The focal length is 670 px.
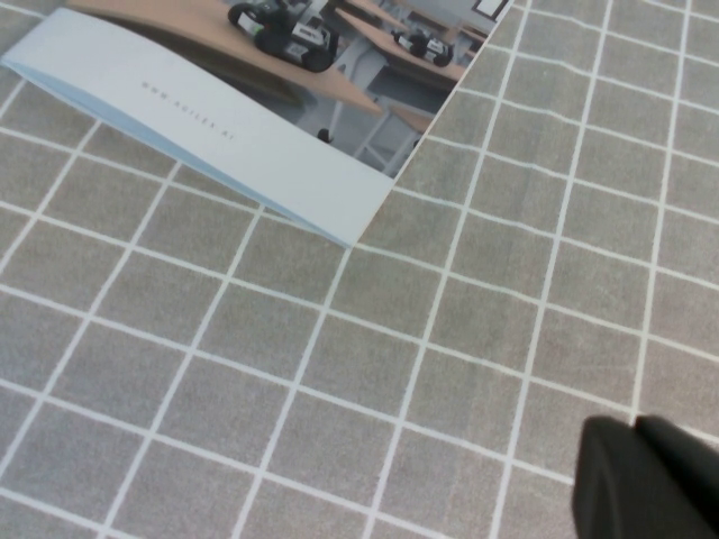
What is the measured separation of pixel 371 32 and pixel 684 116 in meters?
0.19

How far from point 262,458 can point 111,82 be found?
21.1 centimetres

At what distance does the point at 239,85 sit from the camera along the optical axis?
363 mm

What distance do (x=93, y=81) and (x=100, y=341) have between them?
143mm

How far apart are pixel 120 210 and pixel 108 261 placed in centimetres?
2.9

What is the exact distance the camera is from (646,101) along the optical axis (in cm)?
39.1

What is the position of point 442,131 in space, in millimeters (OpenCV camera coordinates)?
(48, -85, 370)

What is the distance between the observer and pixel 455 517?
0.899 feet

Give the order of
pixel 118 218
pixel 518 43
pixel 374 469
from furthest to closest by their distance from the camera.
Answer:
pixel 518 43, pixel 118 218, pixel 374 469

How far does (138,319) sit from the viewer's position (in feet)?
1.00

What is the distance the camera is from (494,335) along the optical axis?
0.31m

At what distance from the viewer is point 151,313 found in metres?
0.31

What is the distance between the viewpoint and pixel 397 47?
1.289 feet

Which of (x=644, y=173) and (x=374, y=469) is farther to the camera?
(x=644, y=173)

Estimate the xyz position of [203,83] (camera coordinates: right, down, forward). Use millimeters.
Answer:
(-79, -108, 360)

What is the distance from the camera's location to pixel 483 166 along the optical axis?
0.36 metres

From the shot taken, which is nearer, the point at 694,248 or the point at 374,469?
the point at 374,469
